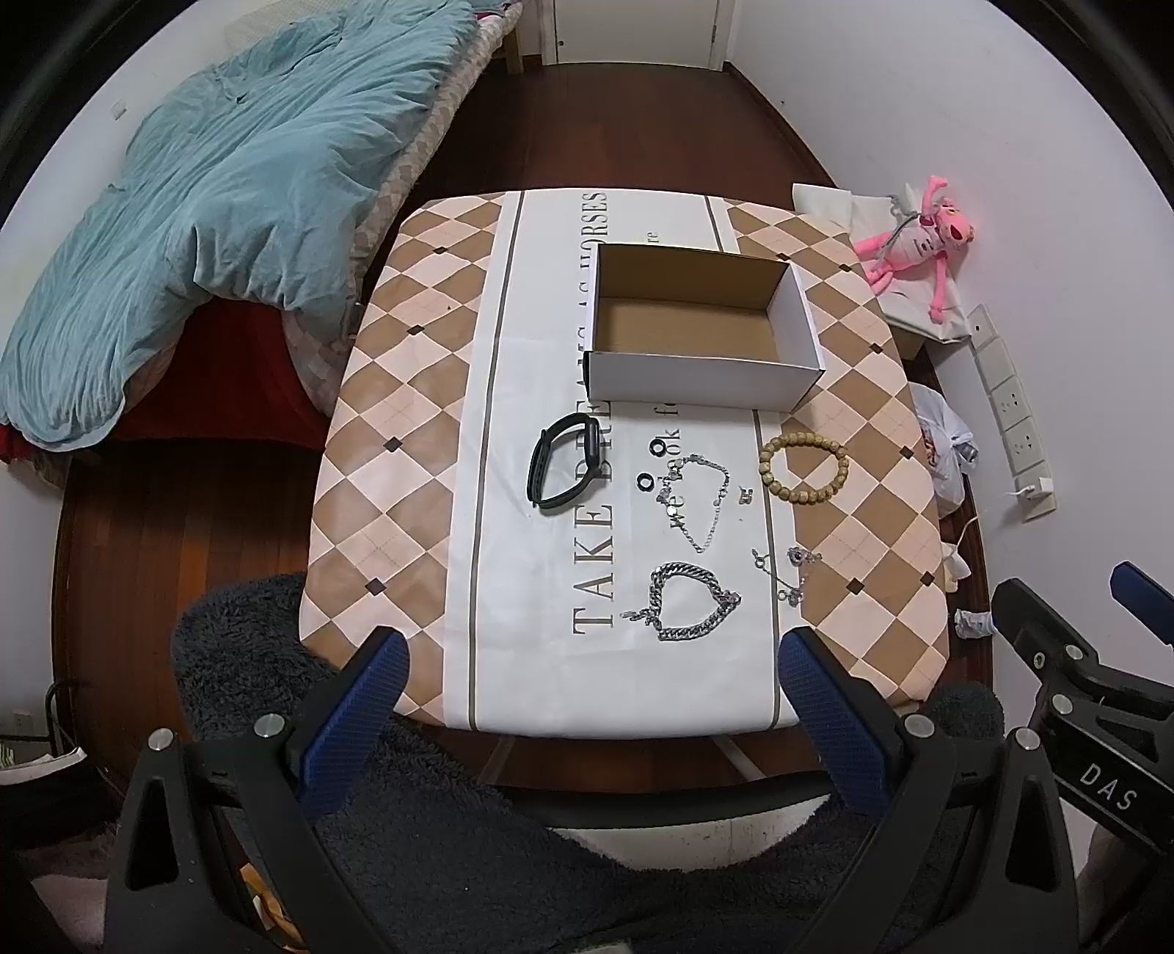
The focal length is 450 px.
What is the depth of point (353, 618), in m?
0.313
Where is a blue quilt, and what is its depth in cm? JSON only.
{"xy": [271, 240], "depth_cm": 32.3}
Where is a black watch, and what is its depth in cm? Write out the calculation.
Pixel: (540, 459)
Edge pixels: (530, 461), (600, 461)
Size in pixels = 600 - 530 = 70 px
Actual size: about 5.4 cm
Depth = focal length * actual size / size in pixels = 450 * 5.4 / 70 = 34.7 cm
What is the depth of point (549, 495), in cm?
34.3
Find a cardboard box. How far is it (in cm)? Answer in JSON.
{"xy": [682, 326], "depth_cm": 38.9}
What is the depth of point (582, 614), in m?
0.317
